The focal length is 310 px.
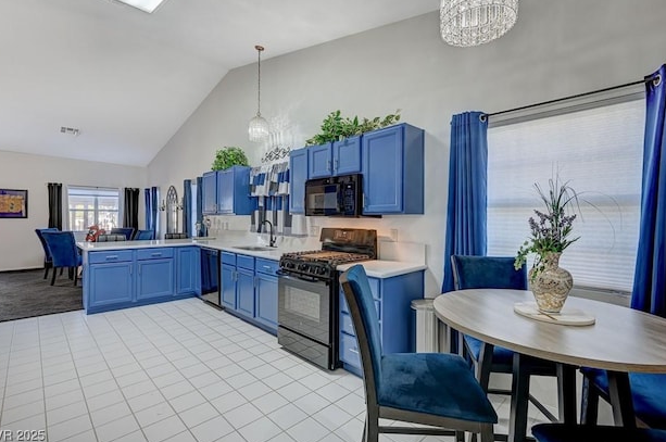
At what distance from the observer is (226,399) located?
2253 mm

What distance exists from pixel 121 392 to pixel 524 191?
338 cm

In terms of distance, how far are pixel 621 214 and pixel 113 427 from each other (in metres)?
3.43

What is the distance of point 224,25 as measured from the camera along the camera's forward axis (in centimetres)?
373

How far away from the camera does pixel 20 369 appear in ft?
8.67

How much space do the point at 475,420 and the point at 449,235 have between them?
5.11 ft

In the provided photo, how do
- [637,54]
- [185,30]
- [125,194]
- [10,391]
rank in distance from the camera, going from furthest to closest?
[125,194] > [185,30] > [10,391] > [637,54]

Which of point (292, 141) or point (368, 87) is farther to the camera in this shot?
point (292, 141)

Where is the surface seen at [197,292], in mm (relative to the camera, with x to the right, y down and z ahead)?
(-2212, 1166, 5046)

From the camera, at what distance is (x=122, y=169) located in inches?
342

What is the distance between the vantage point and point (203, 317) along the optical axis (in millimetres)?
4082

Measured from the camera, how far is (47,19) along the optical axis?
13.2ft

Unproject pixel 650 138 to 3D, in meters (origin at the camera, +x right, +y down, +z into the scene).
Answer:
(1.79, -0.47, 1.76)

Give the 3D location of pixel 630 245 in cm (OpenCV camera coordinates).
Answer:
(182, 15, 191)

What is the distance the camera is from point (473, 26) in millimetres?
1721

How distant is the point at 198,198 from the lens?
6120 millimetres

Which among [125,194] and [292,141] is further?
[125,194]

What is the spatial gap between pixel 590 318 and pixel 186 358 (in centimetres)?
304

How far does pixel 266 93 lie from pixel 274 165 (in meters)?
1.24

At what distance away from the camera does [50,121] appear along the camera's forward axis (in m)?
6.04

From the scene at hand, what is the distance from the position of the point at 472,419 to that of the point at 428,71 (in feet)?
8.90

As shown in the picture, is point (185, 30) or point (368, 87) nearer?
point (368, 87)

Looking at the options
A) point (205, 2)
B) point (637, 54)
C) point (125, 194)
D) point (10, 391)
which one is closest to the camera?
point (637, 54)
